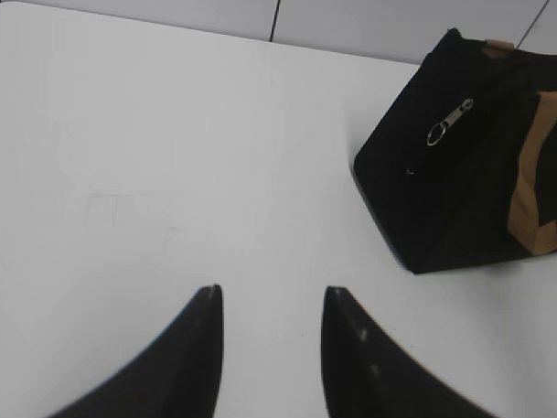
Prompt: How far from the camera would you say the bag @ (456, 168) is? Roughly is fine. Reply in plain English.
Response: 37 cm.

Prompt: How far must the arm move sideways so the gripper is aligned with the bag @ (456, 168)? Roughly is fine. Reply in plain English.
Response: It's 15 cm right.

